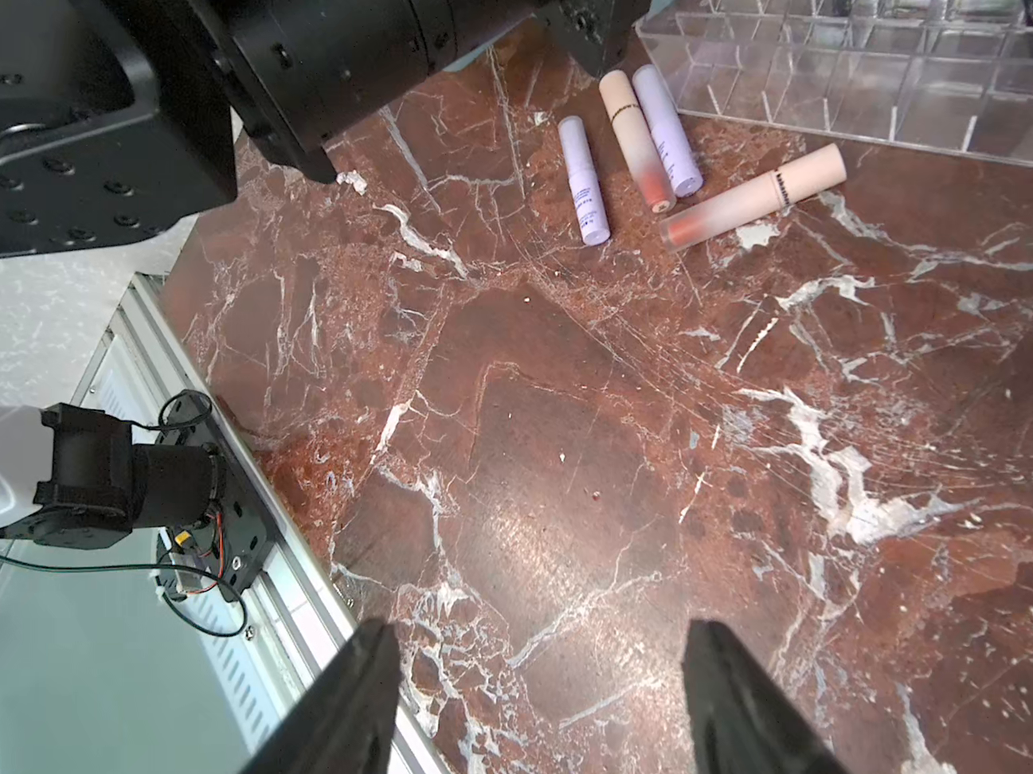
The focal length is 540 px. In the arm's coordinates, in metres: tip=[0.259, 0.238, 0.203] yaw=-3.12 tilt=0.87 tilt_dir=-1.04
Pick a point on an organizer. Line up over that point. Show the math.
Organizer: pixel (835, 10)
Spot straight below the gripper: (746, 546)
Offset right in the image ≈ 0.068 m
Offset up in the image ≈ 0.250 m
Image right, in the arm's axes = (cos(yaw), sin(yaw)) = (cos(-3.12), sin(-3.12)) = (-1.000, -0.022)
Image up, in the arm's axes = (-sin(yaw), cos(yaw)) = (0.022, -1.000)
Move = offset right · image right + offset up · image up = 0.068 · (-1.000, -0.022) + 0.250 · (0.022, -1.000) = (-0.062, -0.251) m
Target = tip + move = (0.259, 0.238) + (-0.062, -0.251) = (0.197, -0.013) m
Length of the move = √((-0.062)² + (-0.251)²) = 0.259 m
Already lined up (within 0.02 m)? 0.259 ≥ 0.02, so no
